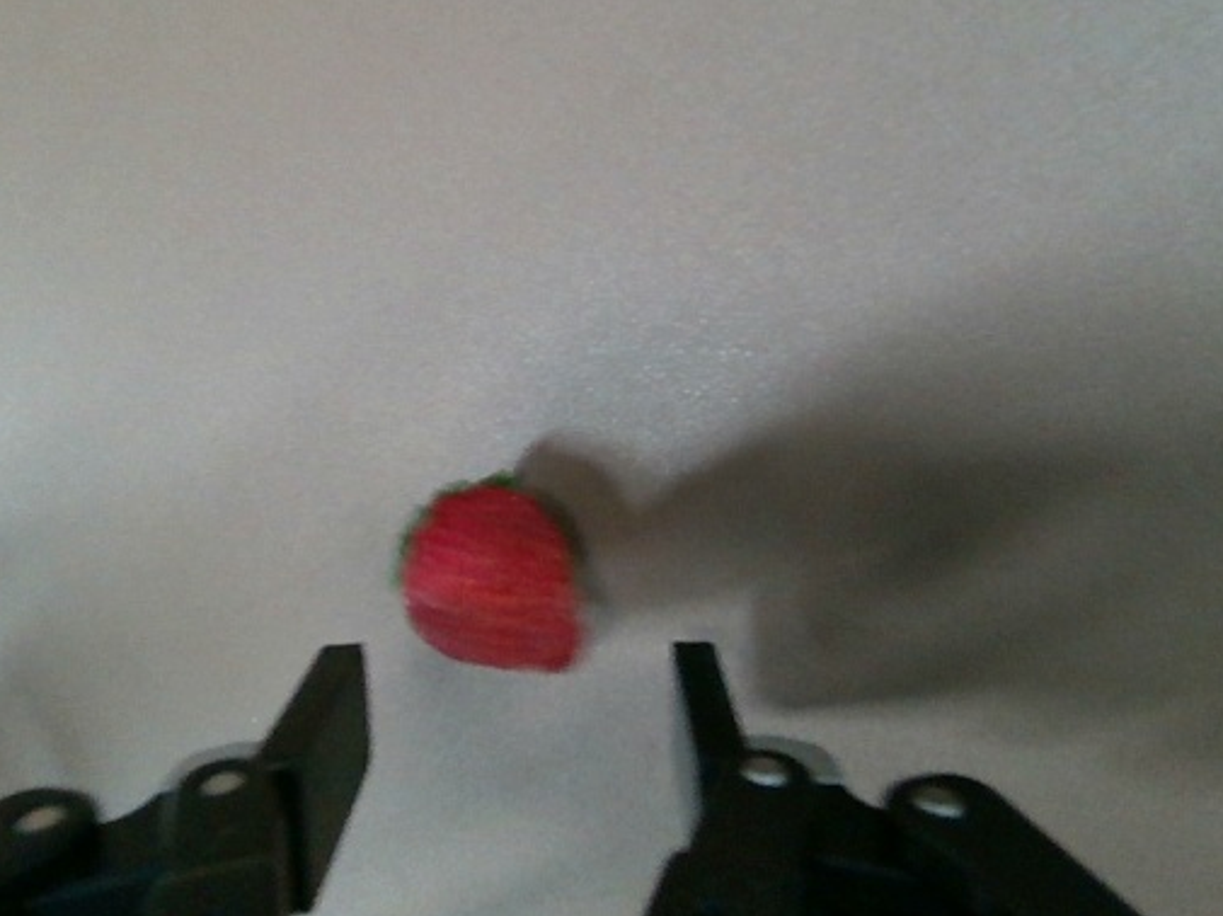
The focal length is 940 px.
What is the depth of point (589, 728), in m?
0.174
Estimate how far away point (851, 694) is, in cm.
14.9
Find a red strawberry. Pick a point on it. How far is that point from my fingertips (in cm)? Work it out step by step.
Where the fingertips would meet: pixel (518, 689), depth ≈ 16.4 cm
Red strawberry: pixel (490, 592), depth ≈ 16.7 cm
Ahead = object depth - fingertip depth = 16.7 - 16.4 = 0.3 cm
Right of the fingertips ≈ -0.5 cm
Down from the fingertips ≈ -1.6 cm
Total distance = √(ahead² + right² + down²) = √(0.3² + (-0.5)² + (-1.6)²) = 1.7 cm
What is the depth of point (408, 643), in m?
0.196
